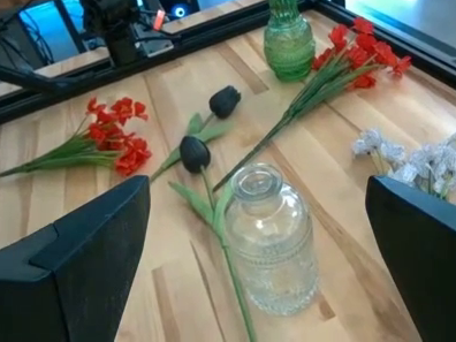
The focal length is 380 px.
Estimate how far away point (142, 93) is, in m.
0.618
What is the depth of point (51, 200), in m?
0.463
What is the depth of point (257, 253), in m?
0.247
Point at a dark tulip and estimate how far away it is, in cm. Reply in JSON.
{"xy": [225, 100], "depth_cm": 50.5}
